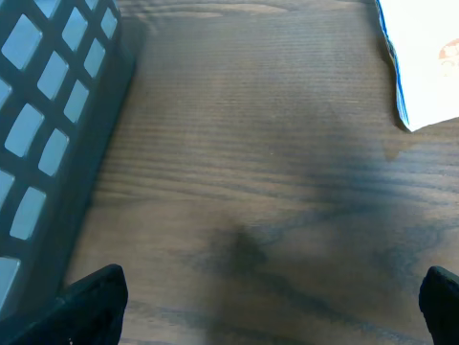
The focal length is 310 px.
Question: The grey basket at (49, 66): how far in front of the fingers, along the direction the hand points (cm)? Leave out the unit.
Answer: 9.9

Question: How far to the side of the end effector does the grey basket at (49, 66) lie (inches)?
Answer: 4.6 to the left

